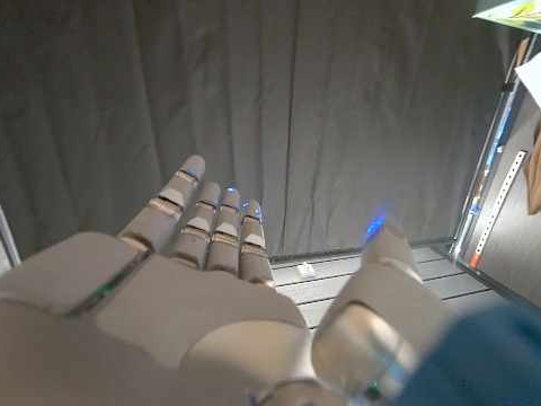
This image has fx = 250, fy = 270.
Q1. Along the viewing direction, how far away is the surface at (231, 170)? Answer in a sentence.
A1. The z-distance from the camera to the surface at (231, 170) is 727 mm.

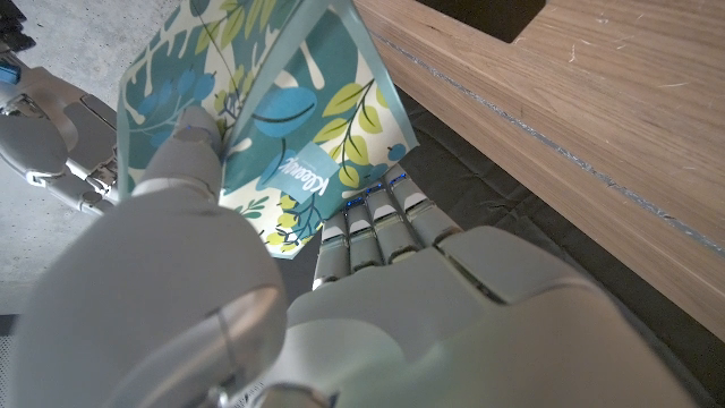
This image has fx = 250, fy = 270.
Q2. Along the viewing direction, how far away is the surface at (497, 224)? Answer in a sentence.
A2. The z-distance from the camera to the surface at (497, 224) is 611 mm.

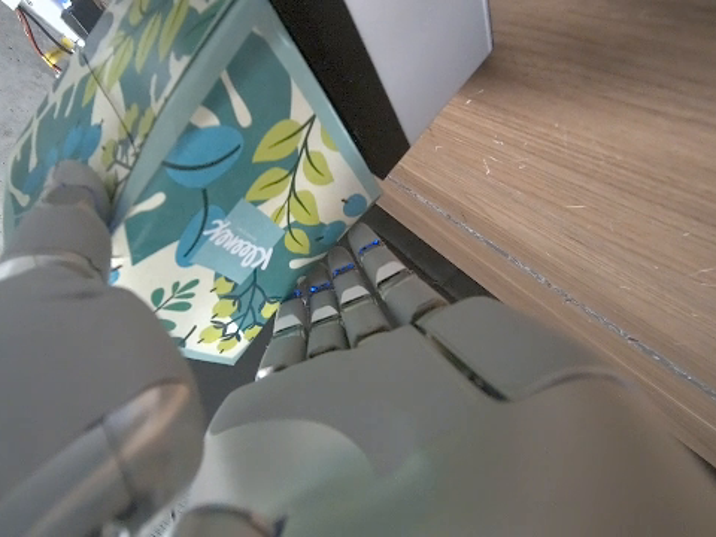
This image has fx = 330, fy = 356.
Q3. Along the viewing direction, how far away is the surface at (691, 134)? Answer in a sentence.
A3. The z-distance from the camera to the surface at (691, 134) is 151 mm.

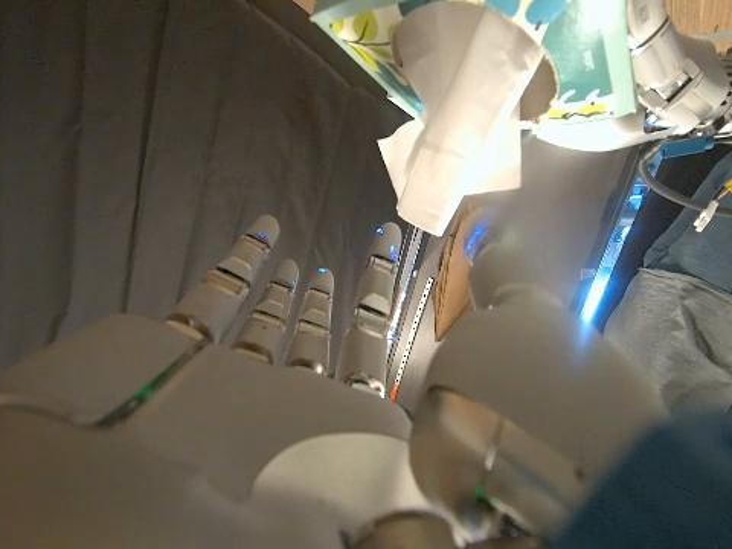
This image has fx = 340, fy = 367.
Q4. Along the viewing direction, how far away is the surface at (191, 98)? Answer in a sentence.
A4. The z-distance from the camera to the surface at (191, 98) is 602 mm.

